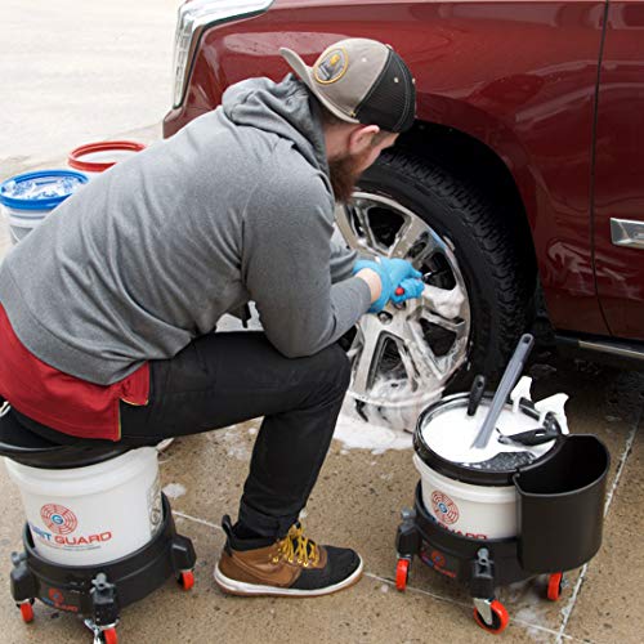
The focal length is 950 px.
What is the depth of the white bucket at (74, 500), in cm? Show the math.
Edges: (6, 469), (159, 469)
True span ≈ 35.6 cm
Span in the image = 159 - 6 = 153 px
Distance = focal length * true span / span in the image = 950 * 35.6 / 153 = 221.0 cm
